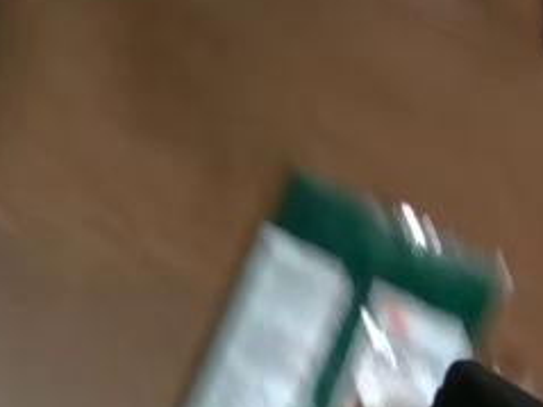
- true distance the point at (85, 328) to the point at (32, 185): 8.5 cm
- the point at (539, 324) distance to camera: 47.8 cm
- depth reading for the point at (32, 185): 40.4 cm
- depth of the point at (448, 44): 48.6 cm
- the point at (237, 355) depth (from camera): 42.4 cm
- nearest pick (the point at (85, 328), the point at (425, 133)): the point at (85, 328)
